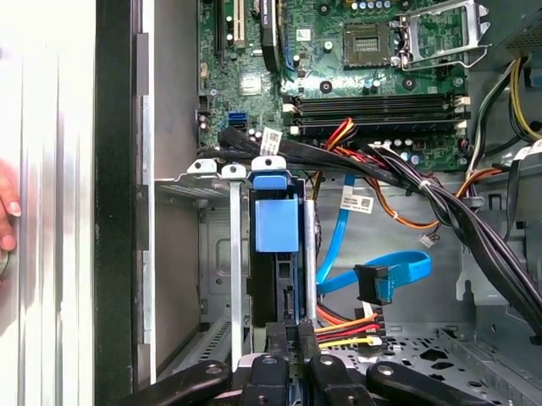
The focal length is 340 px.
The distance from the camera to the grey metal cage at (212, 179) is 7 in.
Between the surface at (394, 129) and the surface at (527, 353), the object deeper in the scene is the surface at (394, 129).
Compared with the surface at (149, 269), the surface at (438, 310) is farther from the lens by 6 in.
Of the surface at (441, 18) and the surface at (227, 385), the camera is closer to the surface at (227, 385).
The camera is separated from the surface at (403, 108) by 12 in.
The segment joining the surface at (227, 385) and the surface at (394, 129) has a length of 10 in.
